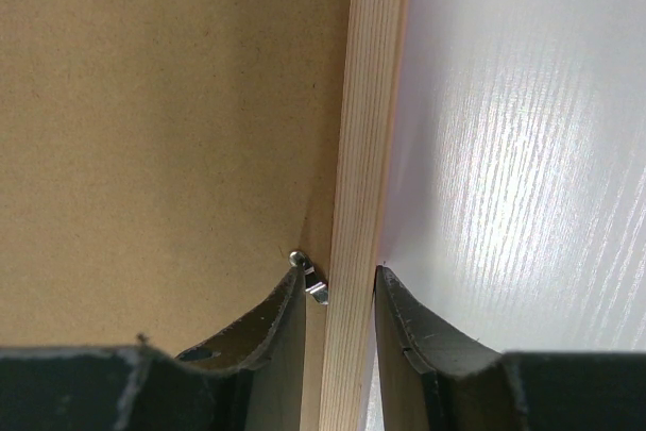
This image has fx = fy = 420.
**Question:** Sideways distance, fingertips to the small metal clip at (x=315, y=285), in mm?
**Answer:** My estimate is 12 mm to the left.

